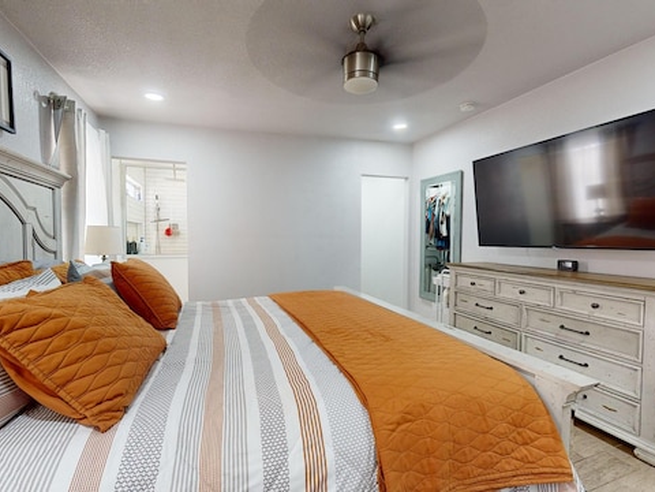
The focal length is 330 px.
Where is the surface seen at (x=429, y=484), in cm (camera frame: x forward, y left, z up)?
(84, -26, -61)

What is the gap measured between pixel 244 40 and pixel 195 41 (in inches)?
12.1

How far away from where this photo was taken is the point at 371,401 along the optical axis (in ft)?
3.01

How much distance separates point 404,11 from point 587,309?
1995mm

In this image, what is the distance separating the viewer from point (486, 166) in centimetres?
296

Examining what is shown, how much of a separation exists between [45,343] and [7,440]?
218 mm

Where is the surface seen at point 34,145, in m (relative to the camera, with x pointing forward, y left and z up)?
(2.07, 1.87, 0.64)

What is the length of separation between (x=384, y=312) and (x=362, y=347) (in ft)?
2.07

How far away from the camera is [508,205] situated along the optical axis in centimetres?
279

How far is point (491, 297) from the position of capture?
262cm

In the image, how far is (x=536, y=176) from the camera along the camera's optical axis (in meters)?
2.53

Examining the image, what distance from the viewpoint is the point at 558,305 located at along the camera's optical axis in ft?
7.00

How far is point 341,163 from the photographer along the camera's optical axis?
4.08 m

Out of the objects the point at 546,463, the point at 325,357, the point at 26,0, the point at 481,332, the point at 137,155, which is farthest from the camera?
the point at 137,155

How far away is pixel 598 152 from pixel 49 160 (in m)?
3.62

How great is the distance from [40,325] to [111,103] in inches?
112

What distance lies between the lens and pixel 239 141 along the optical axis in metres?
3.70

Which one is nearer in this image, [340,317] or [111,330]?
[111,330]

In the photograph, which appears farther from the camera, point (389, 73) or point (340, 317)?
point (389, 73)

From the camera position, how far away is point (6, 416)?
80cm

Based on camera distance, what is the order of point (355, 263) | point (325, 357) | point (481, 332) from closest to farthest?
point (325, 357) → point (481, 332) → point (355, 263)

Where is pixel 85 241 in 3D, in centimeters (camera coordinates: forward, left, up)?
(260, 194, 4)
